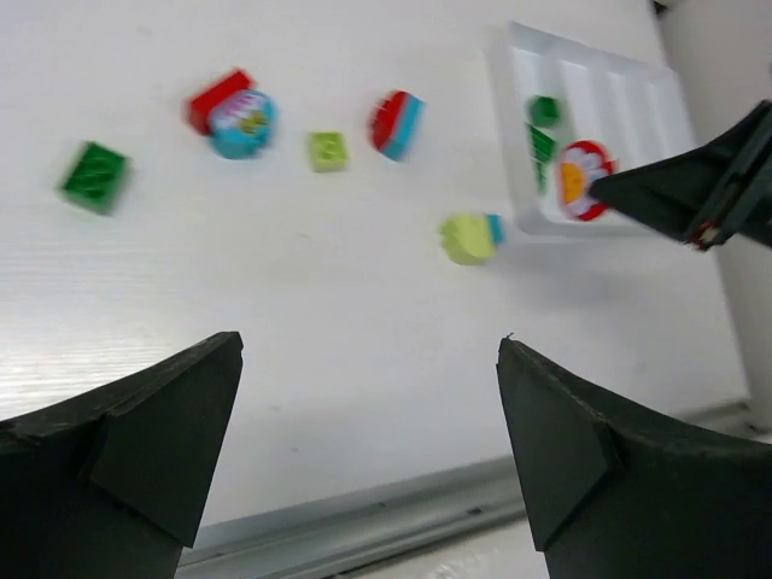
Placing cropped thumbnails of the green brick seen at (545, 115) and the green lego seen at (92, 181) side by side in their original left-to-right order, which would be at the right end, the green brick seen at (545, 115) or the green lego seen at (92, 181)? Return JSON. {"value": "the green brick"}
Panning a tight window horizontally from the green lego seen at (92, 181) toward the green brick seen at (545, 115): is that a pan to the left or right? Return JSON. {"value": "right"}
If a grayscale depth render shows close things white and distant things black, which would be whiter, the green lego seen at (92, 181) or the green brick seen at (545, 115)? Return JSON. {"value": "the green lego"}
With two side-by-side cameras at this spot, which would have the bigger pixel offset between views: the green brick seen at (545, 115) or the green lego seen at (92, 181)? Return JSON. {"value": "the green lego"}
